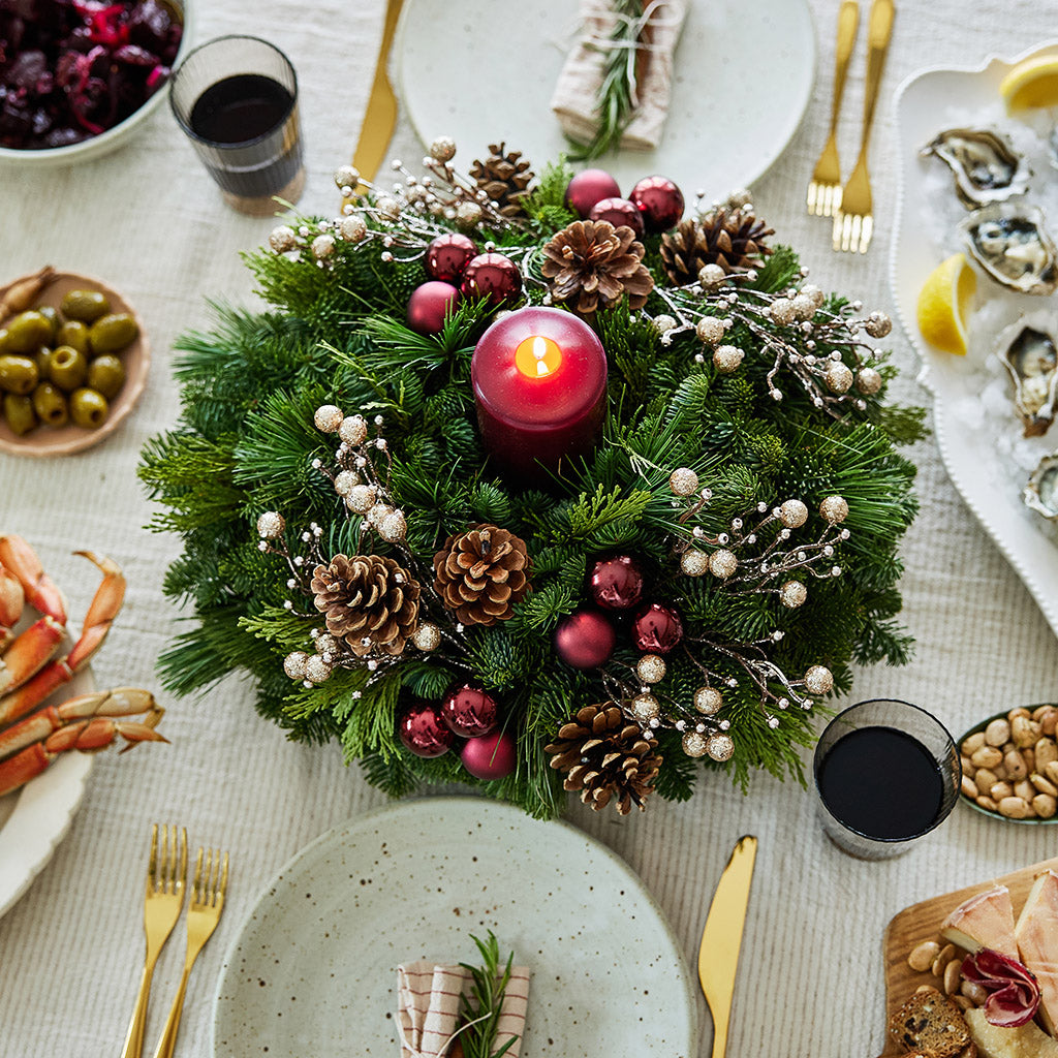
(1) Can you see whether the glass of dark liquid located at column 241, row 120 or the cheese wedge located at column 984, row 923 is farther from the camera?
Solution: The glass of dark liquid.
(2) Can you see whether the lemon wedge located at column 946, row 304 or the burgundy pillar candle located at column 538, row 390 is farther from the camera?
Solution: The lemon wedge.
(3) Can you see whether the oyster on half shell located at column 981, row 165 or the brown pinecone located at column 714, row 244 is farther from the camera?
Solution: The oyster on half shell.
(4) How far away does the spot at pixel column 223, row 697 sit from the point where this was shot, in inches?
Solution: 37.3 in.
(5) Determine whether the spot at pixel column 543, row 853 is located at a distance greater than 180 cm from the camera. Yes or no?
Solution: No.
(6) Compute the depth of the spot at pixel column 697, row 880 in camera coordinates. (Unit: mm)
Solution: 904 mm.
